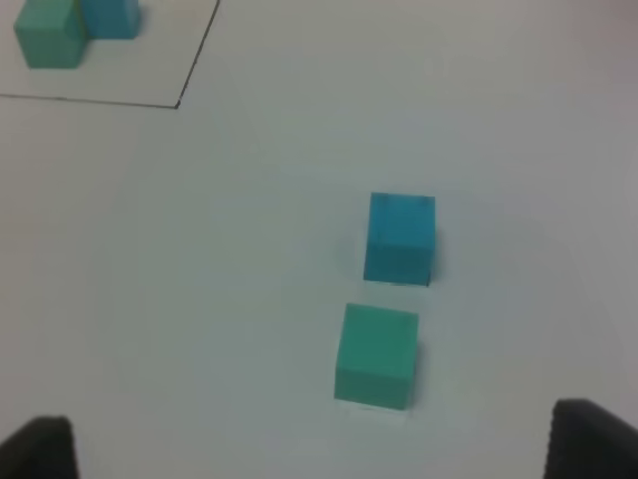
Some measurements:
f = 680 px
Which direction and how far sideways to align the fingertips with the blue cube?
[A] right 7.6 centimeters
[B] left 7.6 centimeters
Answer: A
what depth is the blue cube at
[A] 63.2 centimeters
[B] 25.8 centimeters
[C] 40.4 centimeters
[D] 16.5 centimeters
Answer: C
